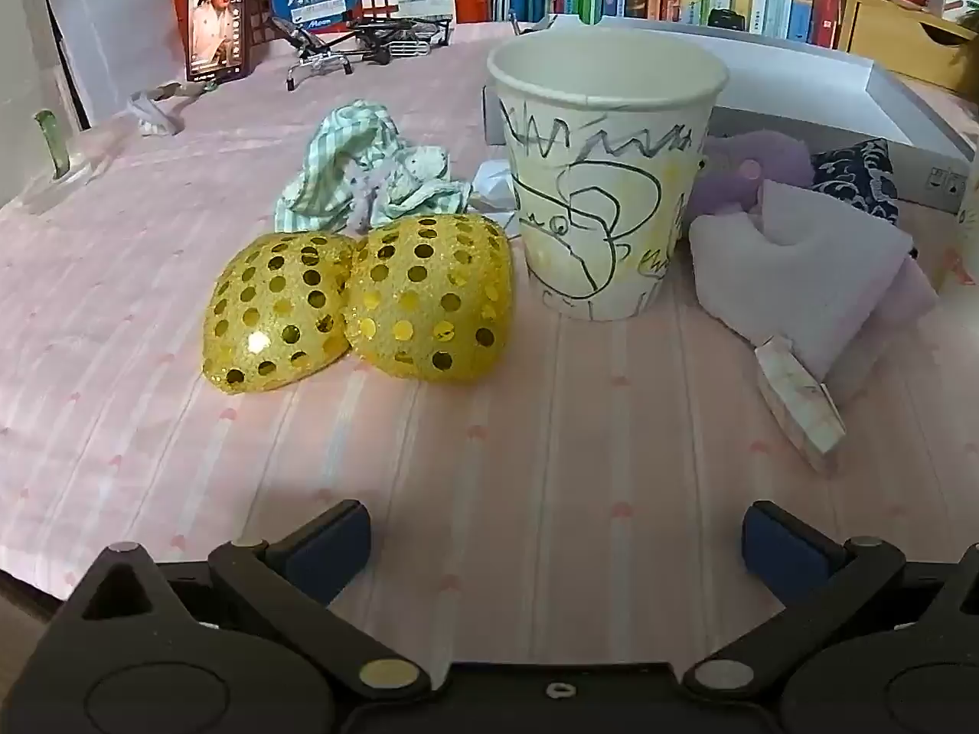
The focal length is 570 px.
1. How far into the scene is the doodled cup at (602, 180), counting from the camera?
0.158 m
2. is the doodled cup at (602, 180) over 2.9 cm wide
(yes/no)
Yes
